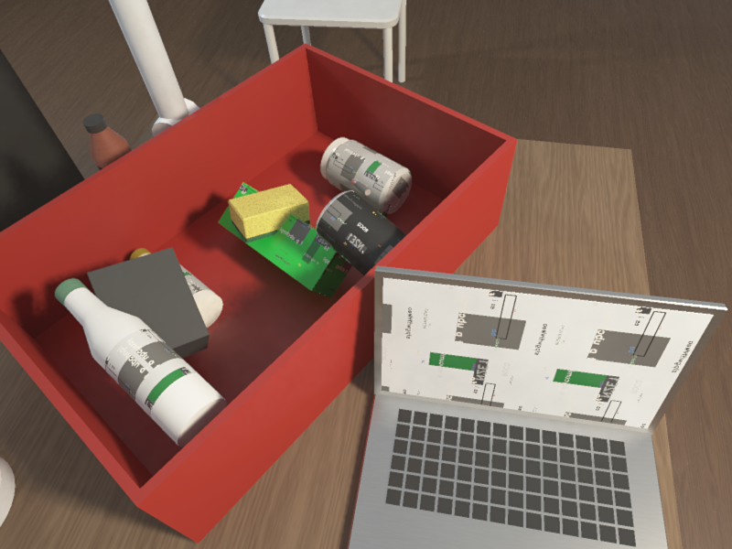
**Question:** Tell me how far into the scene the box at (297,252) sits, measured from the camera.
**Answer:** It's 72.5 centimetres away.

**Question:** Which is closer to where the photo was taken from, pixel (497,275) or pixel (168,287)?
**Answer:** Pixel (168,287) sits closer.

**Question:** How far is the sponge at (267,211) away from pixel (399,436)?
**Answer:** Roughly 34.4 centimetres in a straight line.

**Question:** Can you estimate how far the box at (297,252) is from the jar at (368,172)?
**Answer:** Looks like 17.6 centimetres.

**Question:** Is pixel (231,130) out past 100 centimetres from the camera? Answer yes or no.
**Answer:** No

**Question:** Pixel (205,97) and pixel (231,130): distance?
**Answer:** roughly 149.3 centimetres

